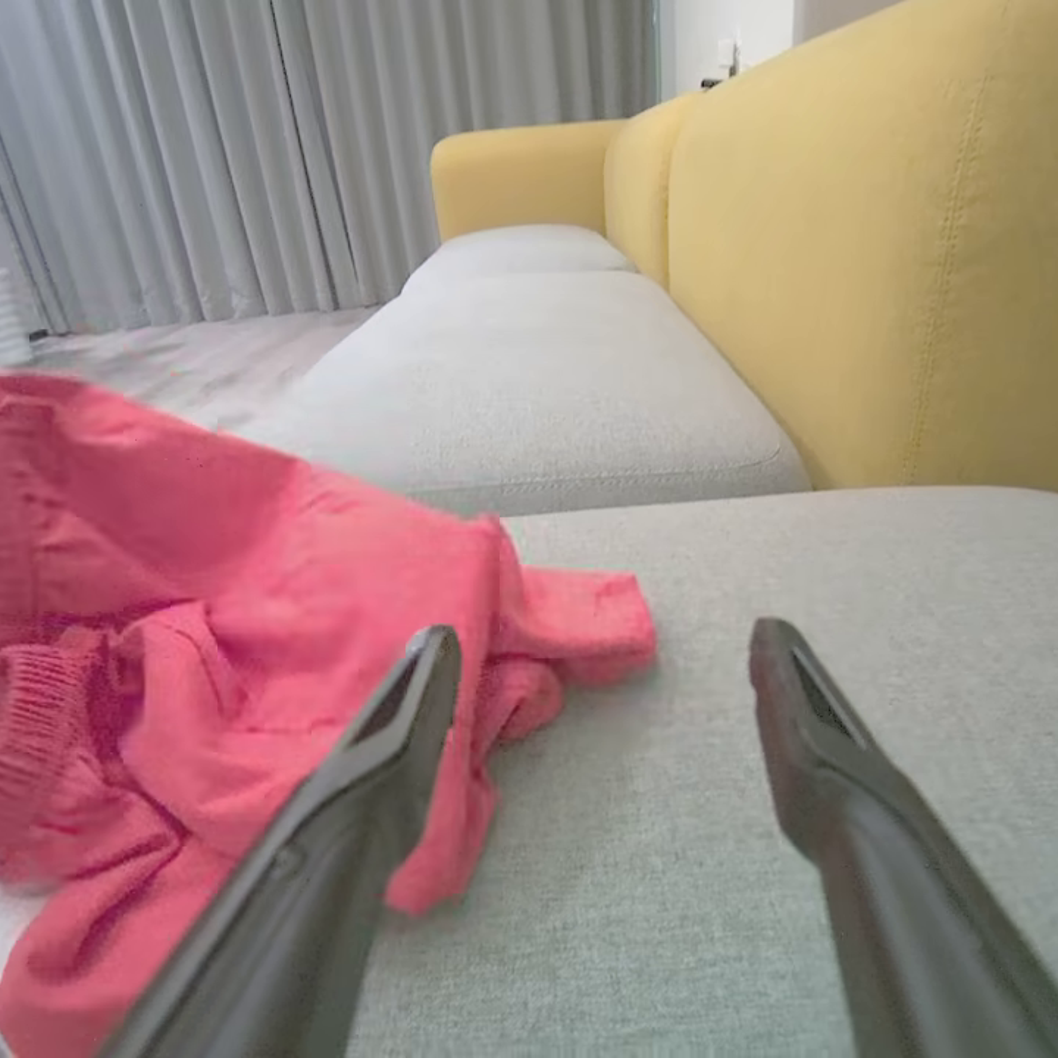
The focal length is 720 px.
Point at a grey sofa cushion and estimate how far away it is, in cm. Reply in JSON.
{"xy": [531, 394], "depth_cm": 68.2}
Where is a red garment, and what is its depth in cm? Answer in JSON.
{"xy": [165, 589], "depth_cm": 24.6}
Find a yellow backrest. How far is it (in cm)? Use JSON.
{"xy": [995, 188], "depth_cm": 47.3}
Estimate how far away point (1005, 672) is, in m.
0.274
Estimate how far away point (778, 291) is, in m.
0.793
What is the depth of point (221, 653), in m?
0.232
